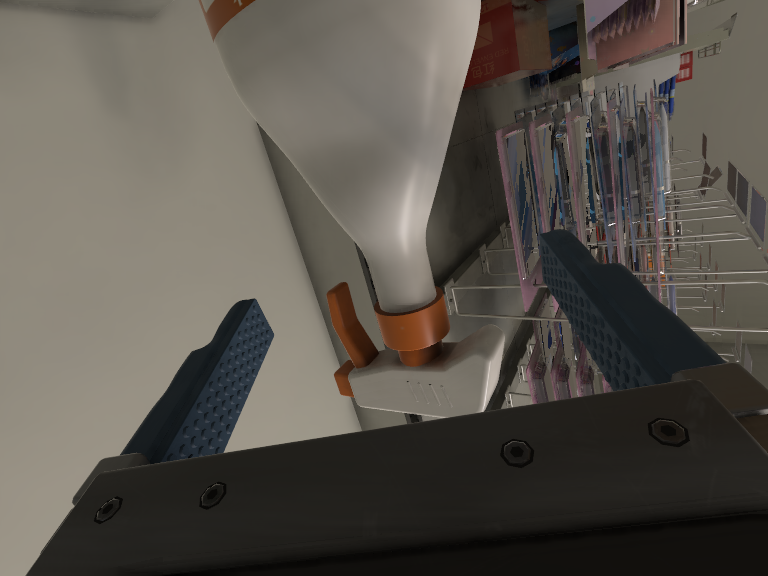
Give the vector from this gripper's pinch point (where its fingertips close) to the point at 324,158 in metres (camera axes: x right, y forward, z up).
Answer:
(-0.027, -0.005, 0.050)

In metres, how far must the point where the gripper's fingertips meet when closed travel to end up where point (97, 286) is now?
0.250

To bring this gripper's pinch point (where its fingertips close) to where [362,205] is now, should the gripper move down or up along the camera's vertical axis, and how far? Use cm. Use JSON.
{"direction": "up", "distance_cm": 3.2}

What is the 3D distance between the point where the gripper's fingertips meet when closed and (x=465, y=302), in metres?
0.507

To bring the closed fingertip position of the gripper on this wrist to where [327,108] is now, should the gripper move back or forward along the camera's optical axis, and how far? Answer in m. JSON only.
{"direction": "back", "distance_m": 0.019}

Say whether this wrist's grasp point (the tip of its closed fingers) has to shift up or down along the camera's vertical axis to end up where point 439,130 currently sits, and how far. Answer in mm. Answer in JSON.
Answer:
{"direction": "up", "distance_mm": 55}

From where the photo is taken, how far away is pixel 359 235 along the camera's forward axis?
0.160 metres

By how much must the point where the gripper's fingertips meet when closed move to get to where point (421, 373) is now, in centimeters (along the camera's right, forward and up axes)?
(1.3, 2.8, -4.0)

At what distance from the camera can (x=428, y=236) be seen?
541 millimetres

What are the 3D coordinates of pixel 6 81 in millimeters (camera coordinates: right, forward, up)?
(-238, 247, 130)

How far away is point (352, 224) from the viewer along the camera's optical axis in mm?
158

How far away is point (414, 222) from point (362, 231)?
0.069 feet

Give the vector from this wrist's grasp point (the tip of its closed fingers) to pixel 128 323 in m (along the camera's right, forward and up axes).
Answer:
(-0.201, 0.148, -0.027)

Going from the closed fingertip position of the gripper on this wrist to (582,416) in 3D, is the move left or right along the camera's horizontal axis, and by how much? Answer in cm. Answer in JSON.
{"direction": "right", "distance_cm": 2.6}

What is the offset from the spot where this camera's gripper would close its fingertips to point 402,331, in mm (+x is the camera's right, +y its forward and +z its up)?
(4, 18, -19)

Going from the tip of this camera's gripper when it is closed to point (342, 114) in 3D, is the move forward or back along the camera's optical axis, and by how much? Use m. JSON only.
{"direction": "back", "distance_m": 0.020}

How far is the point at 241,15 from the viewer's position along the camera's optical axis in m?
0.132

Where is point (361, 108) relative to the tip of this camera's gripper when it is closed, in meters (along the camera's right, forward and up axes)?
(-0.012, -0.024, 0.060)

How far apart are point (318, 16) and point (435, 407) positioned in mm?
162
